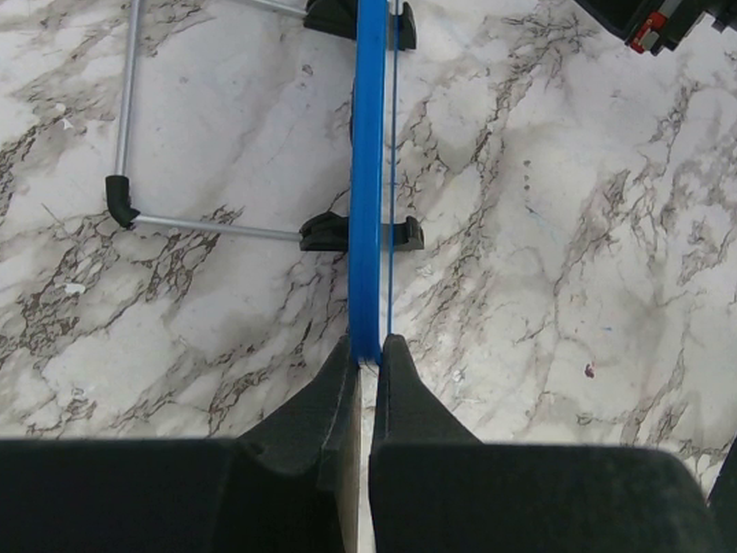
- what depth is the spot at pixel [199, 168] at
Use metres.
- From the viewpoint of this photo, the spot at pixel [199, 168] is 0.302 metres away.
- What's the length of the vector from the spot at pixel [65, 21] to the spot at pixel [273, 331], in metres?
- distance from the spot at pixel [65, 21] to the spot at pixel [273, 331] is roughly 0.199 metres
- Find the depth of the spot at pixel [273, 331]. Use metres.
- The spot at pixel [273, 331] has a depth from the camera of 0.298 metres.
- Going by depth from the camera, is the spot at pixel [87, 545] the nearer one relative to the spot at pixel [732, 365]?
- yes
- Which one is more distant from the lens: the spot at pixel [65, 21] or the spot at pixel [653, 324]?
- In terms of distance to the camera, between the spot at pixel [65, 21] and the spot at pixel [653, 324] the larger belongs to the spot at pixel [653, 324].
- From this vantage point, how far off is the spot at pixel [483, 99], in metres?
- The spot at pixel [483, 99] is at a depth of 0.383 metres.
- Work out how far the spot at pixel [653, 324] is from the spot at pixel [483, 99]. Use metres.
- Straight-line distance, the spot at pixel [653, 324] to the spot at pixel [483, 99]: 0.213 metres.
